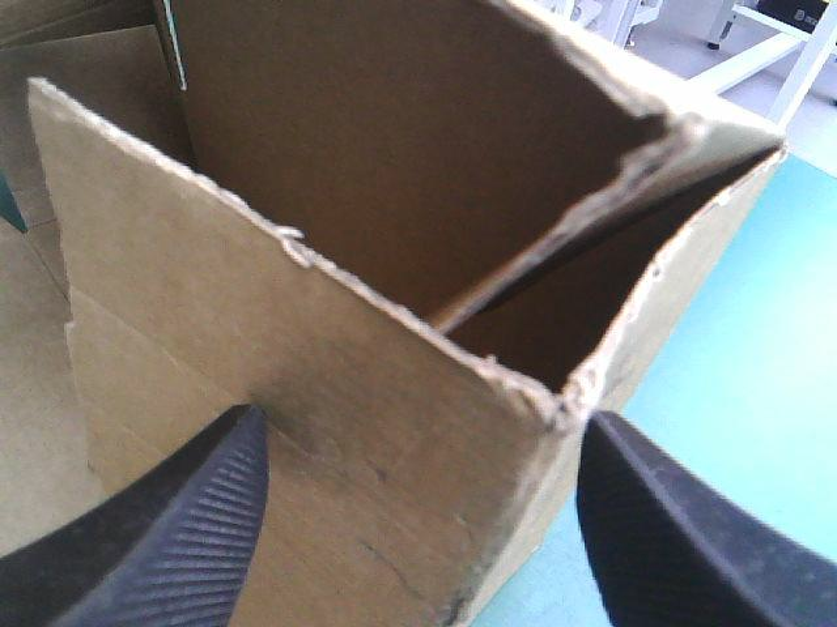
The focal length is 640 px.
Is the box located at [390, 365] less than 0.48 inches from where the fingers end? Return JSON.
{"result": false}

